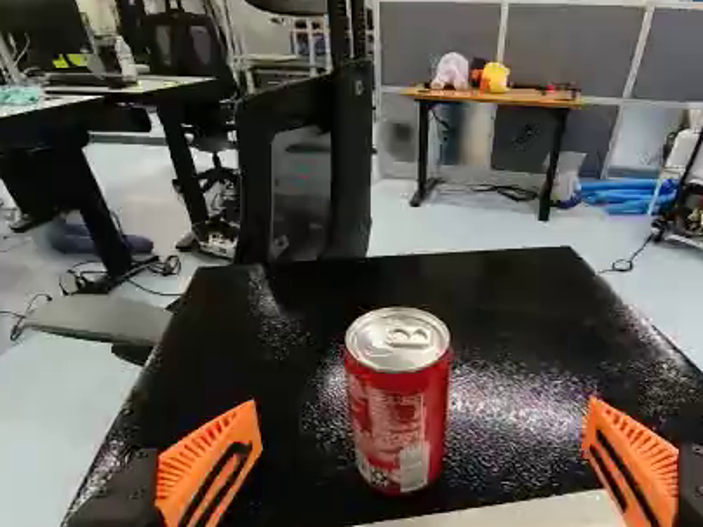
Q1. Please report the distance between the lens and the spot at <322, 143>. Give it in inches. Round it. Digits only.
A1. 27

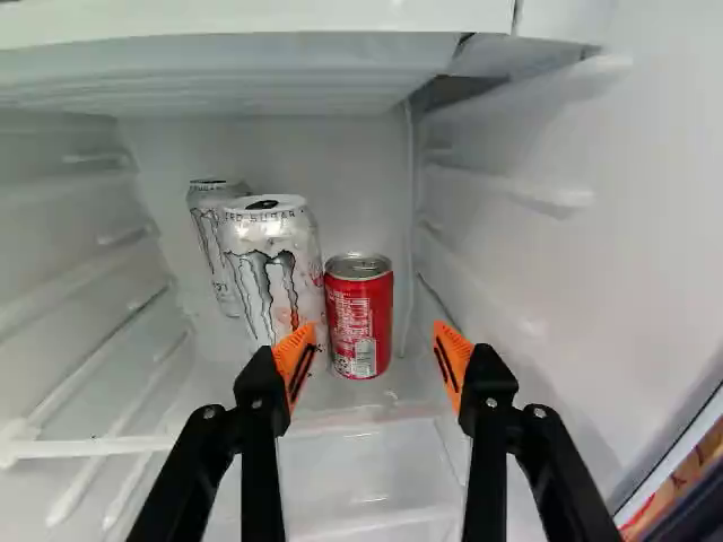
Q2. Please report the distance between the lens and the shelf located at <227, 86>. Give it in inches. Round it. Digits only.
A2. 7

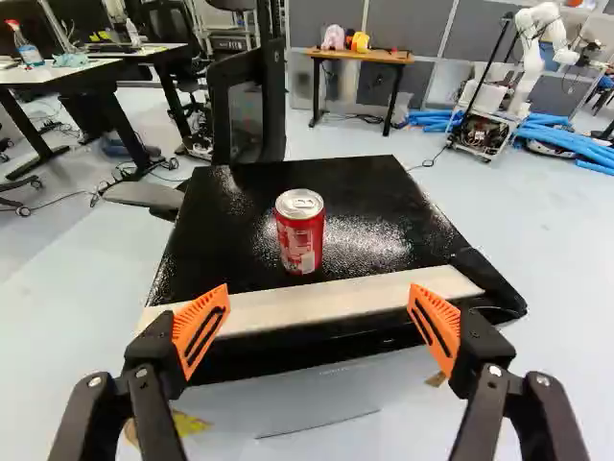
Q3. Please report the distance between the lens and the spot at <184, 33>. Give it in inches. Round it. Digits only.
A3. 78

